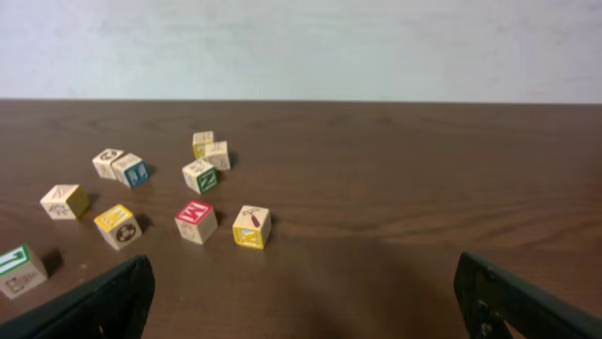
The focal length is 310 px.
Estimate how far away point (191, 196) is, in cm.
38.6
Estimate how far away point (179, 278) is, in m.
0.291
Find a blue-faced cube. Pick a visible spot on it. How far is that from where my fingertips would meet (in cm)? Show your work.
Where the fingertips would meet: at (297, 280), depth ≈ 9.5 cm
Blue-faced cube: at (130, 169), depth ≈ 39.0 cm
Forward = object depth − fingertip depth = 39.0 − 9.5 = 29.5 cm
Right of the fingertips ≈ -21.5 cm
Down from the fingertips ≈ -3.2 cm
Total distance = √(forward² + right² + down²) = √(29.5² + (-21.5)² + (-3.2)²) = 36.6 cm
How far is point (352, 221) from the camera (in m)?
0.341
